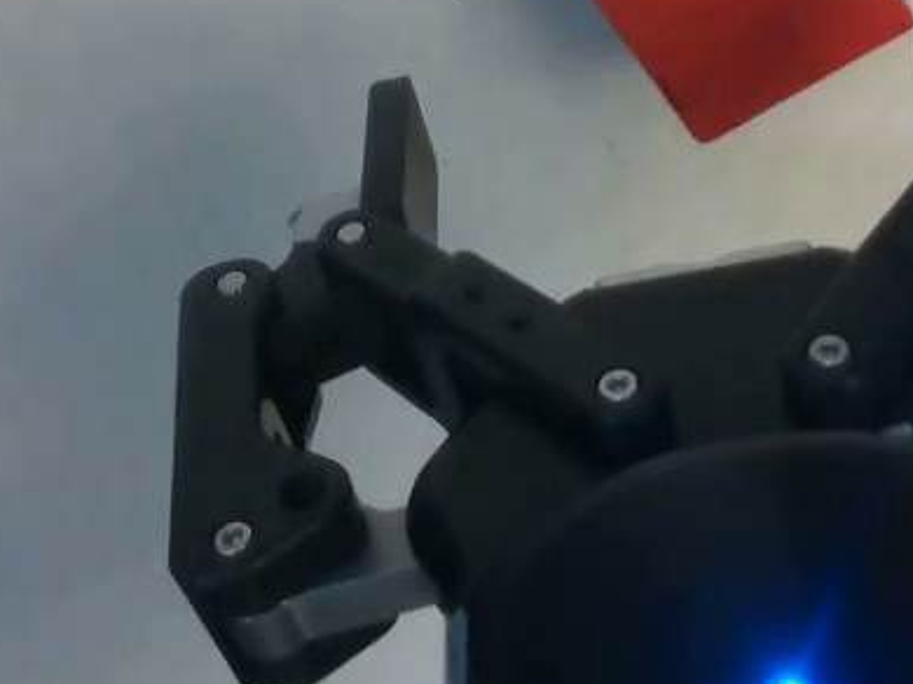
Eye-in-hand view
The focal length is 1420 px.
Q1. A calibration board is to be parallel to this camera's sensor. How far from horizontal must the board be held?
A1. Around 39 degrees

